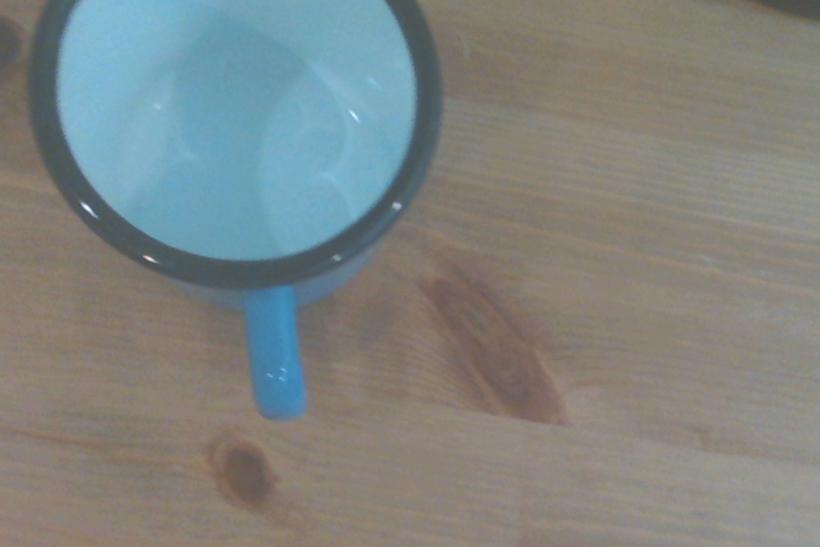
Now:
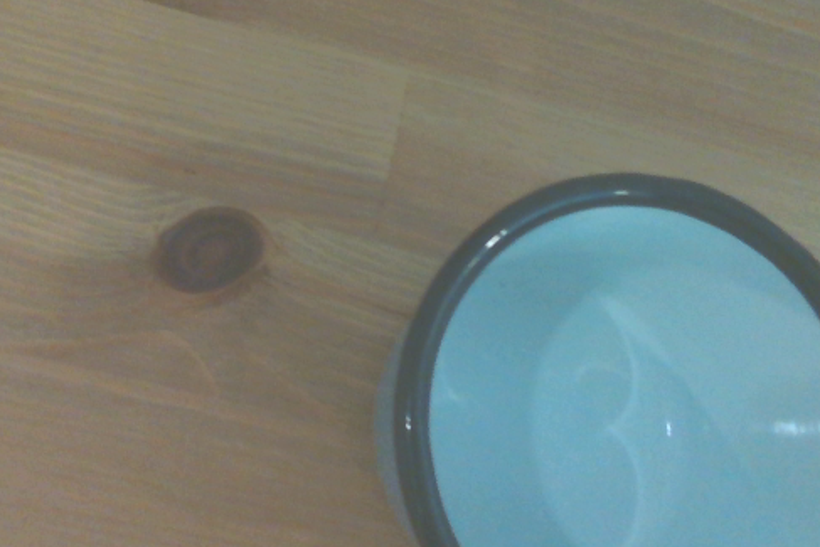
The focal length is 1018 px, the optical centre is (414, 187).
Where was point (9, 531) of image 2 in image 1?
out of view
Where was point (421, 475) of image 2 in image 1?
[51, 128]
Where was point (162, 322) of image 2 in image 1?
out of view
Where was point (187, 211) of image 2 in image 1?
out of view
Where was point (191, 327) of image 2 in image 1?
out of view
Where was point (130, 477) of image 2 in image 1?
out of view
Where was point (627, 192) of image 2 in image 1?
out of view
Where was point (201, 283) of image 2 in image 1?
out of view
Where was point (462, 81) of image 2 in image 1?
out of view
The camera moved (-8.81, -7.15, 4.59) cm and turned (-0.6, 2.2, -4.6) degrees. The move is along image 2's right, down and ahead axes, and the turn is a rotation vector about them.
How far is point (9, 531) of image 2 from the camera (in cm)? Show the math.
Match in image 1: out of view, so can't triangulate
Depth ≈ 23.8 cm
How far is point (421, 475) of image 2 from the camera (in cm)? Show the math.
Match in image 1: (51, 128)
Lens distortion: small
Corrected for the turn = (51, 128) rotated by (0.6, -2.2, 4.6) degrees = (12, 85)
Disparity in x = 12 - 421 = -409 px
Pixels from centre = 12 - 414 = -402 px
Depth = (focal length × move right - pixels from centre × move ahead) / disparity = (1018 × (-8.81) - (-402) × 4.59) / (-409) = (-8968.58 - (-1845.18)) / (-409) = -7123.4 / (-409) = 17.4 cm
